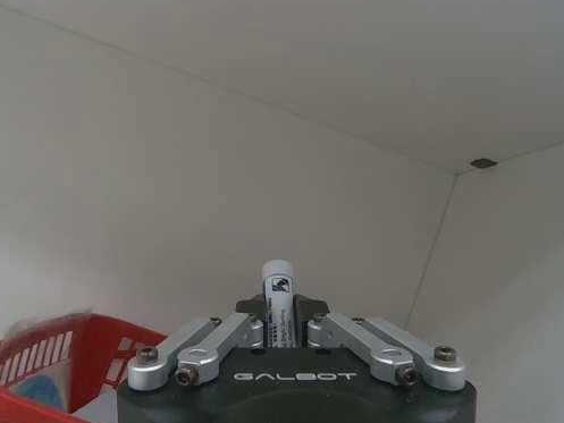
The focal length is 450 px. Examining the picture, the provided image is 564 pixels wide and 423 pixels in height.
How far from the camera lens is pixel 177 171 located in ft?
1.226

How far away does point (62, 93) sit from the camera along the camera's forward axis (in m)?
0.367

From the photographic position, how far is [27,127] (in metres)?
0.364

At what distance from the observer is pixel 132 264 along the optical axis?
14.46 inches

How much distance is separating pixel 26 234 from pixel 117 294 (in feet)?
0.303

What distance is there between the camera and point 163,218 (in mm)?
371

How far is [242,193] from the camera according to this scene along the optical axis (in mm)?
377

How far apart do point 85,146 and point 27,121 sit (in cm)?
5.4

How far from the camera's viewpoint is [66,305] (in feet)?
1.185

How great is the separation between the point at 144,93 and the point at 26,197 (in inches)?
5.26

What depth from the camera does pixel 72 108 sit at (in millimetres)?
367

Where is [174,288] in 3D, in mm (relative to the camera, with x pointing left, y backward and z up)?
(91, -369, -65)

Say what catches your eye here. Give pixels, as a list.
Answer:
- slim pen (277,293)

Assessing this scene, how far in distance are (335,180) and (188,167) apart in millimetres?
125

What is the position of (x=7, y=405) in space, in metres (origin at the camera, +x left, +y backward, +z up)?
(0.116, -0.180, -0.082)
